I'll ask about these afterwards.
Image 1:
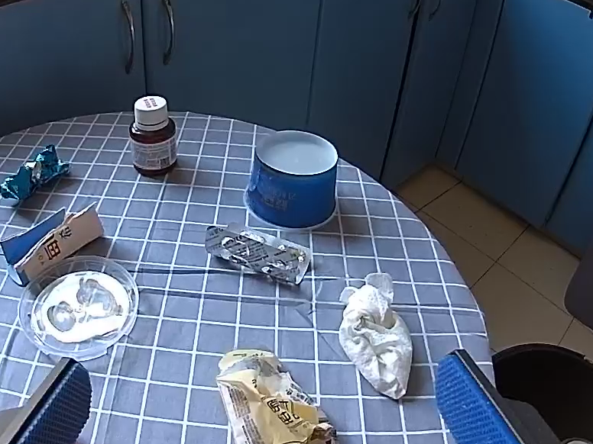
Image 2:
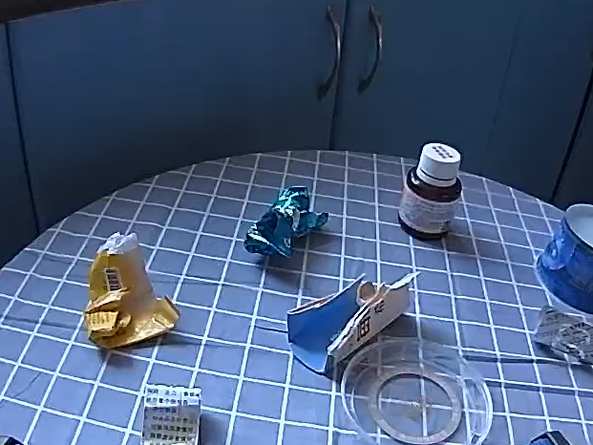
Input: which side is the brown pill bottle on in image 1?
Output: left
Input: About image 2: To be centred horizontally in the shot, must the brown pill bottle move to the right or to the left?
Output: left
